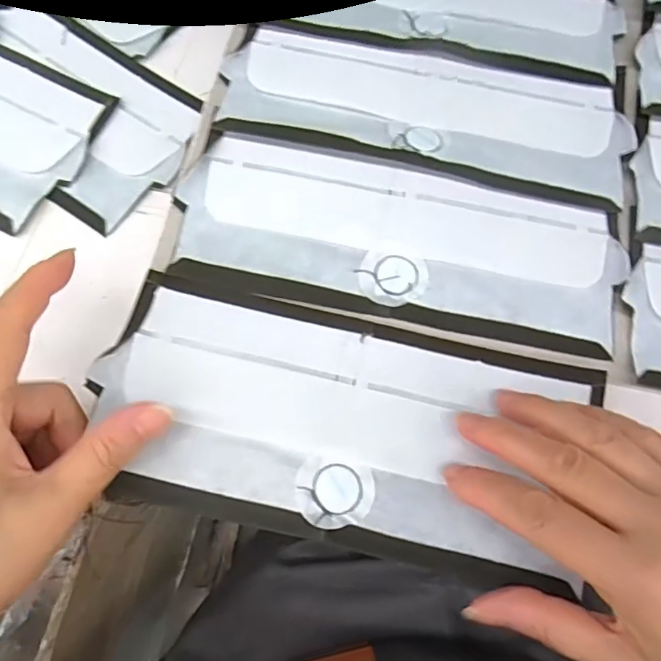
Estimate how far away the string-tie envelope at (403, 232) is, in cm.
29.0
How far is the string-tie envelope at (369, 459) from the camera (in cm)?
25.6
